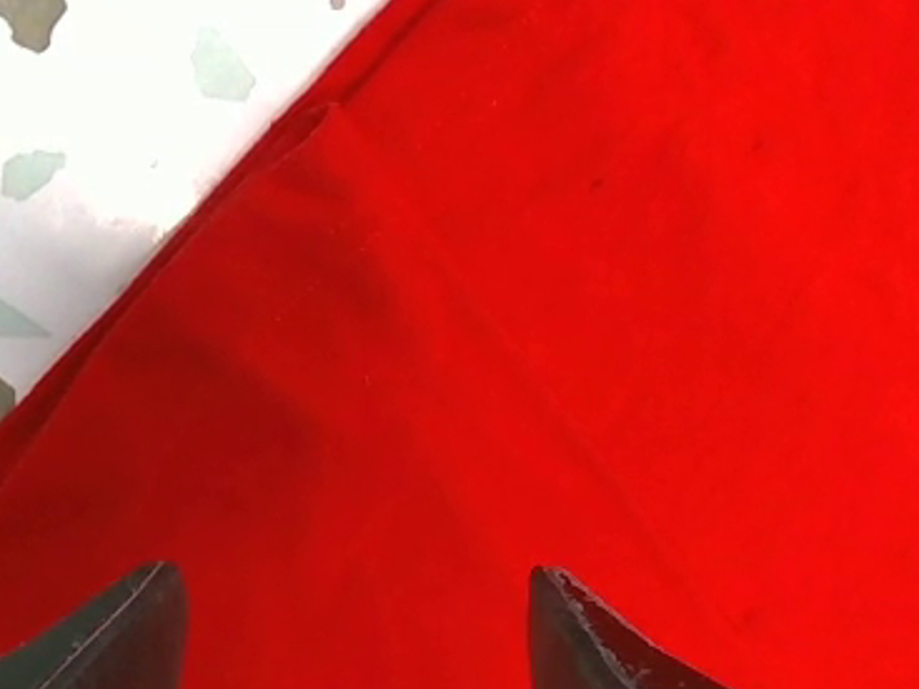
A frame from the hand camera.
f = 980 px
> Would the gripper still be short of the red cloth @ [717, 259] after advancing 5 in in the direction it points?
No.
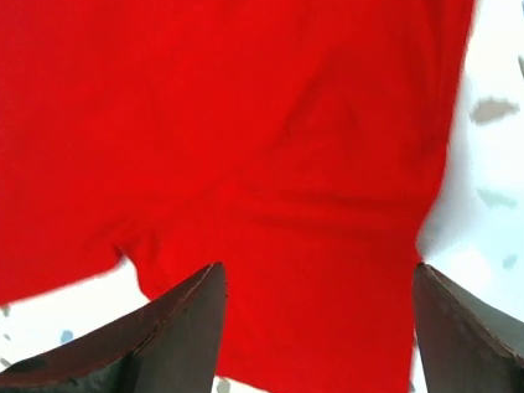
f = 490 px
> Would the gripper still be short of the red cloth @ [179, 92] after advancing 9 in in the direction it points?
No.
